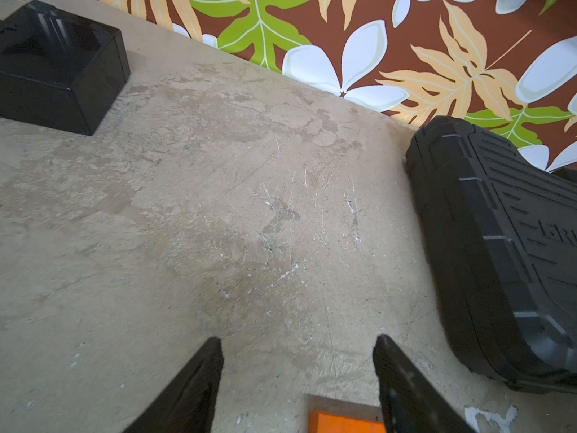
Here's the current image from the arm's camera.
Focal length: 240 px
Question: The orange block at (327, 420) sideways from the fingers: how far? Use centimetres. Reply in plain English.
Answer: The off-center distance of the orange block at (327, 420) from the gripper centerline is 1.6 centimeters to the right.

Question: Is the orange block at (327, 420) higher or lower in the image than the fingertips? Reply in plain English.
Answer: In the image, the orange block at (327, 420) appears lower than the fingertips.

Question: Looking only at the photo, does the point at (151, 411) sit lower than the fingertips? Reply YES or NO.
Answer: YES.

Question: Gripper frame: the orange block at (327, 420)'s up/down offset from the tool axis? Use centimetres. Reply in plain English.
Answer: The tool-frame vertical offset from the gripper line to the orange block at (327, 420) comes out to 8.9 centimeters down.

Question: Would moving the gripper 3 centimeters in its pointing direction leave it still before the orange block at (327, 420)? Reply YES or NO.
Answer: NO

